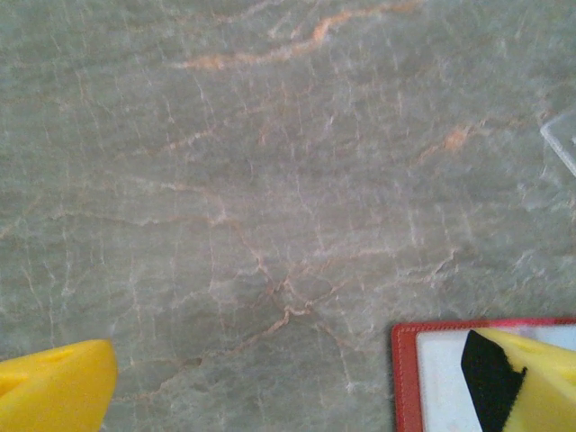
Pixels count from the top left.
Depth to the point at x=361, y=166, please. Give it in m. 0.220 m.
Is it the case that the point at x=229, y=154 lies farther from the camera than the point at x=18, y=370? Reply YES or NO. YES.
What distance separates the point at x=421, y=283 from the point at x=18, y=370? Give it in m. 0.194 m.
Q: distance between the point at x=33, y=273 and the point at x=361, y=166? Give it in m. 0.200 m.
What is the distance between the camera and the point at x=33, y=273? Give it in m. 0.196 m.
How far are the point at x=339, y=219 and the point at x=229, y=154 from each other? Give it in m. 0.077 m.
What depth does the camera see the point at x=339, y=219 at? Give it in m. 0.213 m.
